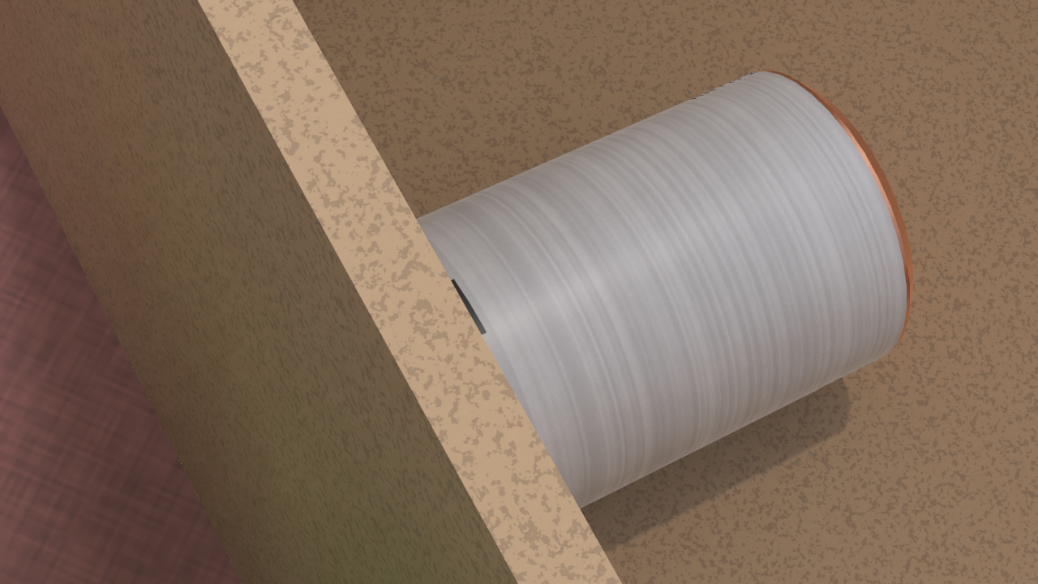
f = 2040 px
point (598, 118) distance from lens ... 52.9 centimetres
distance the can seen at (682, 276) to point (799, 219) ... 3.1 centimetres
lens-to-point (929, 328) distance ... 52.0 centimetres
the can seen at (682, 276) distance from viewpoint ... 43.4 centimetres
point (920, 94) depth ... 54.7 centimetres
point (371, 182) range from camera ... 27.2 centimetres
